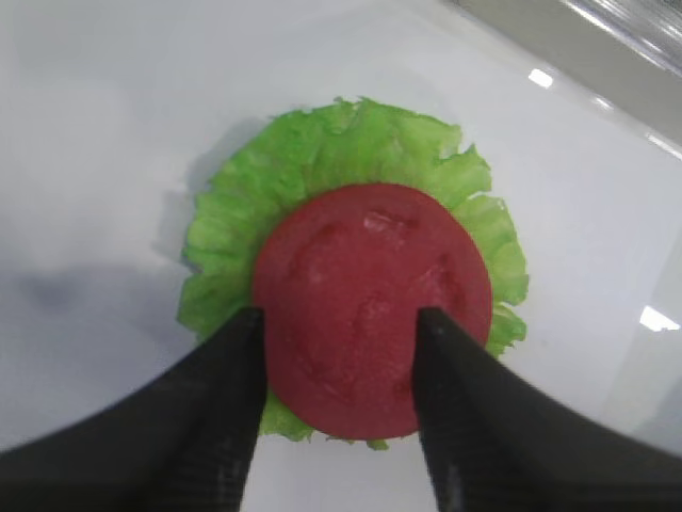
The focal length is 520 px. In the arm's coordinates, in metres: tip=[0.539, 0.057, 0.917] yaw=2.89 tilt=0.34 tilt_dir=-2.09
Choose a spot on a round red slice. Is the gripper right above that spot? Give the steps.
Round red slice: at (368, 255)
Where the gripper would land: (332, 322)
Error right in the picture ≈ 0.011 m
Error up in the picture ≈ 0.019 m
Picture right, in the arm's axes = (cos(yaw), sin(yaw)) = (cos(2.89), sin(2.89)) = (-0.969, 0.249)
Picture up, in the arm's axes = (-sin(yaw), cos(yaw)) = (-0.249, -0.969)
Move = error right × picture right + error up × picture up = 0.011 × (-0.969, 0.249) + 0.019 × (-0.249, -0.969) = (-0.015, -0.016) m
New position = tip + move = (0.539, 0.057) + (-0.015, -0.016) = (0.524, 0.041) m
Length of the move = √((-0.015)² + (-0.016)²) = 0.022 m
Lined up (within 0.02 m)? 0.022 ≥ 0.02, so no
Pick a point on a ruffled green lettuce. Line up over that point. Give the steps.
Ruffled green lettuce: at (315, 152)
Where the gripper would land: (332, 322)
Error right in the picture ≈ -0.004 m
Error up in the picture ≈ 0.052 m
Picture right, in the arm's axes = (cos(yaw), sin(yaw)) = (cos(2.89), sin(2.89)) = (-0.969, 0.249)
Picture up, in the arm's axes = (-sin(yaw), cos(yaw)) = (-0.249, -0.969)
Move = error right × picture right + error up × picture up = -0.004 × (-0.969, 0.249) + 0.052 × (-0.249, -0.969) = (-0.009, -0.051) m
New position = tip + move = (0.539, 0.057) + (-0.009, -0.051) = (0.530, 0.006) m
Length of the move = √((-0.009)² + (-0.051)²) = 0.052 m
Lined up before the move (within 0.02 m)? 0.052 ≥ 0.02, so no
